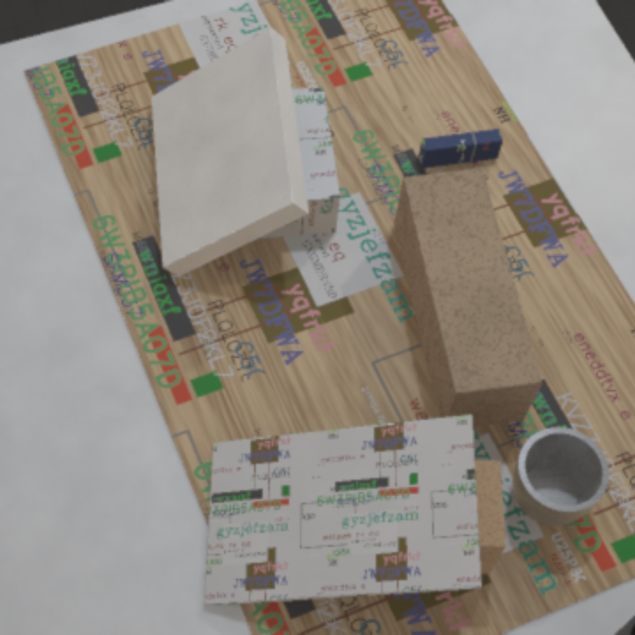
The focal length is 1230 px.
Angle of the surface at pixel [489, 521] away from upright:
90°
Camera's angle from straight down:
29°
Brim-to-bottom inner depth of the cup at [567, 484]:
5 centimetres
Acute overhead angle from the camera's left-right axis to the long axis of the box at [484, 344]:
80°
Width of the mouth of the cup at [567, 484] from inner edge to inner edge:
6 centimetres
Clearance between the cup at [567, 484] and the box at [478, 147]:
28 centimetres
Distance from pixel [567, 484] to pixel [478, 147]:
31 centimetres
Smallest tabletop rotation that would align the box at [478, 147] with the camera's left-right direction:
11°
